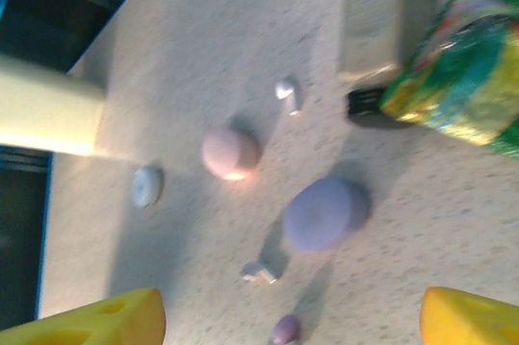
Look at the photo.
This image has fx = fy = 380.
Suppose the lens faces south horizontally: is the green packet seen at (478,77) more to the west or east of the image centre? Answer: west
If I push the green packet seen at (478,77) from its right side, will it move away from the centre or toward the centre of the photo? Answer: toward the centre
